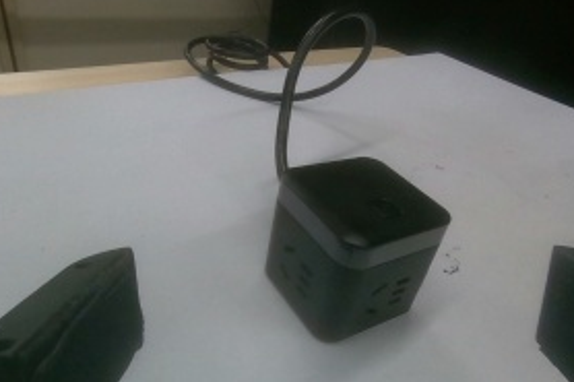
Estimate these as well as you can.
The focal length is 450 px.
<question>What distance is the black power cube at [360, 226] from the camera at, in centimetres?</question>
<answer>17.4cm</answer>
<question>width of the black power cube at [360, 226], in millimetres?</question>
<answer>73mm</answer>
